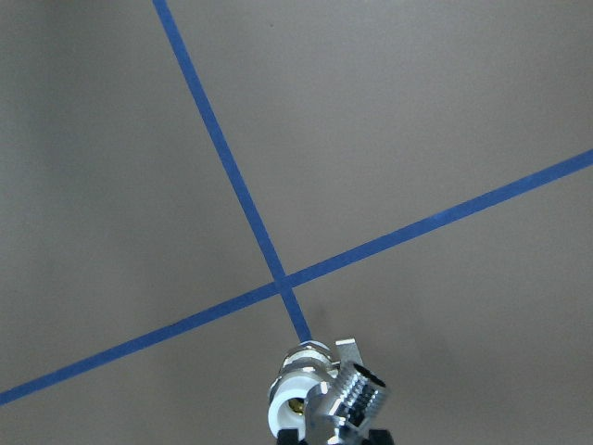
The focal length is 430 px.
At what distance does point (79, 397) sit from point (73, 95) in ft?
0.82

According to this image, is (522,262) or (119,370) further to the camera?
(119,370)

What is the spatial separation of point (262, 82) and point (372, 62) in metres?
0.08

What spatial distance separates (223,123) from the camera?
33.4cm

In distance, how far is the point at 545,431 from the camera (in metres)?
0.30

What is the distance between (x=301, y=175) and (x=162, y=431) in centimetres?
23.3

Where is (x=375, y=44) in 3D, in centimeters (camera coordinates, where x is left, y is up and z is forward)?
(-5.8, 13.0, 31.6)

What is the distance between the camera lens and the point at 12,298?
1.190 feet

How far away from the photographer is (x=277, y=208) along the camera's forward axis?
32.8cm

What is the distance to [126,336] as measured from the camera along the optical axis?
34.7cm

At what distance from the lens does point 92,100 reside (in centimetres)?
35.1

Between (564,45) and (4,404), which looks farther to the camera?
(4,404)

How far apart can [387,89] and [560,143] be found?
4.94 inches

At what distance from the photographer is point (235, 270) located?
1.093 ft

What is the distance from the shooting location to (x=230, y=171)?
0.33 metres

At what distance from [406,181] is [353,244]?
6.0cm

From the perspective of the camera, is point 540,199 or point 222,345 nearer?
point 540,199

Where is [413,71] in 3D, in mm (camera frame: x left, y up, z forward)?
(-85, 109, 312)

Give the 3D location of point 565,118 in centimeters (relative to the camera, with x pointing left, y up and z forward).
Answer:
(-18.7, 7.2, 29.7)

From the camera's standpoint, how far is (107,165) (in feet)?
1.14

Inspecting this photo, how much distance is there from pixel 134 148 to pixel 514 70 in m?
0.29
